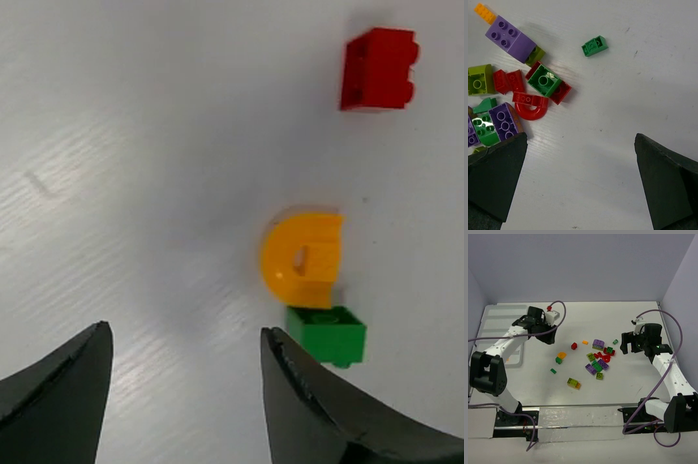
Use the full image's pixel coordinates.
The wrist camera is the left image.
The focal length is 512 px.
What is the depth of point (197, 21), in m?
0.231
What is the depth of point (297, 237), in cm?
25.2
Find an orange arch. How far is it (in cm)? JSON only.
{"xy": [301, 256], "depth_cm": 25.6}
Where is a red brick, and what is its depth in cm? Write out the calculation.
Pixel: (378, 70)
Edges: (377, 108), (382, 27)
Size in pixels = √((382 - 377)² + (108 - 27)²) = 81 px
Physical size ≈ 3.2 cm
Distance = focal length × physical size / size in pixels = 512 × 3.2 / 81 = 20.2 cm
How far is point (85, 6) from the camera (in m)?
0.226
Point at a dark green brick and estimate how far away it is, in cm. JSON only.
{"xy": [325, 334], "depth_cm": 23.9}
